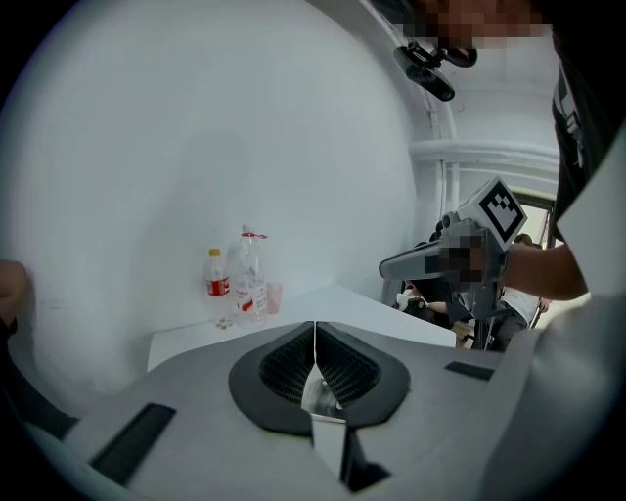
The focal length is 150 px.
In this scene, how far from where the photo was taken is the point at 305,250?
24.69 inches

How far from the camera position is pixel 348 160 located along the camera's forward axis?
0.701 metres

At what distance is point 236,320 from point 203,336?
0.381ft

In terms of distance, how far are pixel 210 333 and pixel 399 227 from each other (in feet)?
5.120

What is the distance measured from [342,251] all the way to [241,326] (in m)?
0.596

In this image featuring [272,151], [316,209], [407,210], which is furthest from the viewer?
[407,210]

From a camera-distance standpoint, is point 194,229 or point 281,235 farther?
point 281,235

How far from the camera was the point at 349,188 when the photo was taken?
0.743 meters

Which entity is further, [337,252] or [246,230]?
[337,252]

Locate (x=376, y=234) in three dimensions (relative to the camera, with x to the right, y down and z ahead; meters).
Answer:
(0.440, -0.105, 1.014)

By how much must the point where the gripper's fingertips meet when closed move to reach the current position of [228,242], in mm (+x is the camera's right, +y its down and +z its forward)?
(-275, -74, 309)

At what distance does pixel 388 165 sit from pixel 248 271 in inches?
48.29

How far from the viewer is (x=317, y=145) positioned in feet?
1.818

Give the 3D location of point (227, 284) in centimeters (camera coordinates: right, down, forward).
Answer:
(-25.0, 10.2, 38.2)

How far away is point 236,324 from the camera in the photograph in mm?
421

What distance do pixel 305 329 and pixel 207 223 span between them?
0.423m

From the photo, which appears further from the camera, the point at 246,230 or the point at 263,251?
the point at 263,251

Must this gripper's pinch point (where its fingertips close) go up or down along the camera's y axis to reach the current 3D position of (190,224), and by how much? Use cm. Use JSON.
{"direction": "up", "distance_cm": 12.0}

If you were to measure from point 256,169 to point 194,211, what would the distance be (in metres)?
0.228

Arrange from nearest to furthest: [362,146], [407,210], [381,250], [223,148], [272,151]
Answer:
[223,148] < [272,151] < [362,146] < [381,250] < [407,210]

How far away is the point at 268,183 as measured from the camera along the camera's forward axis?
461mm

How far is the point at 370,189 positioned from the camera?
0.877 m

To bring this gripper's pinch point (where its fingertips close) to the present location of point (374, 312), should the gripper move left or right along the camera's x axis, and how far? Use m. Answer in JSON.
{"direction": "right", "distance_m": 0.233}

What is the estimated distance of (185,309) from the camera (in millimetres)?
355

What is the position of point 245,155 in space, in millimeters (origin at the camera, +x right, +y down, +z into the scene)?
(-213, -291, 389)

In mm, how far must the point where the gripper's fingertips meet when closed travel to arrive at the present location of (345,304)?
540

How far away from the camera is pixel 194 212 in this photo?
1.094 feet
